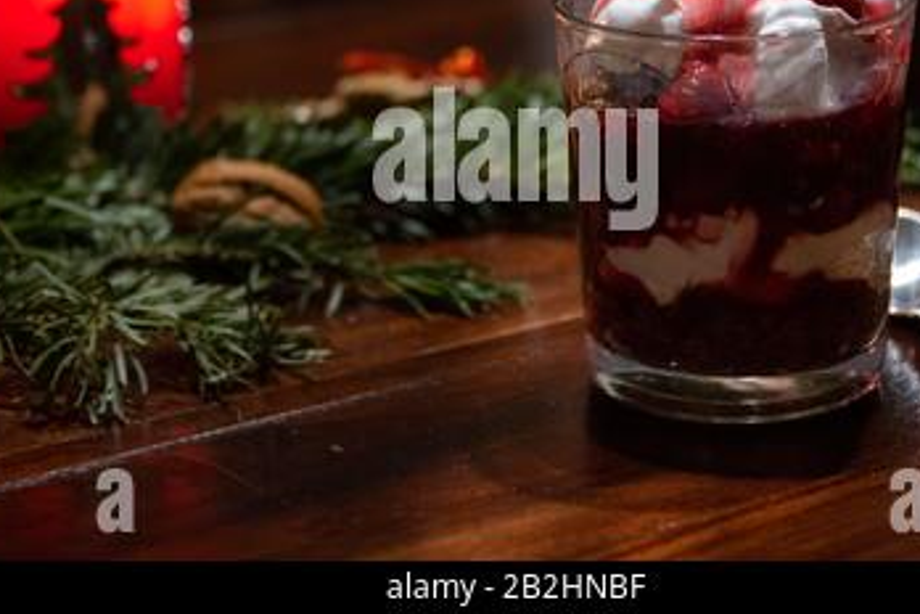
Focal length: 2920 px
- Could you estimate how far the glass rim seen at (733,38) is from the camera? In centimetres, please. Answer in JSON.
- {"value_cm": 63.8}
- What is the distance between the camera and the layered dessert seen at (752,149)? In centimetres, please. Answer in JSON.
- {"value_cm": 64.7}
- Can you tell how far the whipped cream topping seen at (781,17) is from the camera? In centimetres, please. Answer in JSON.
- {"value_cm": 64.7}
